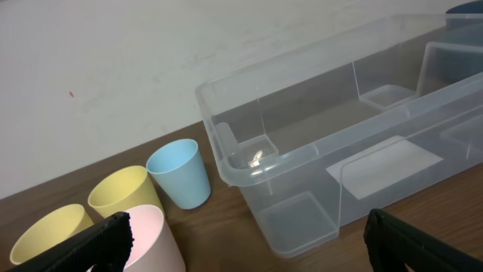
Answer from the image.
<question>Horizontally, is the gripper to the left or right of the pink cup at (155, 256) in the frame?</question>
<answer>right</answer>
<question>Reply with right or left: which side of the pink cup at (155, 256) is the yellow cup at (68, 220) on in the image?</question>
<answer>left</answer>
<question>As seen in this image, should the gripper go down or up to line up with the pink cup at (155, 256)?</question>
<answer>down</answer>
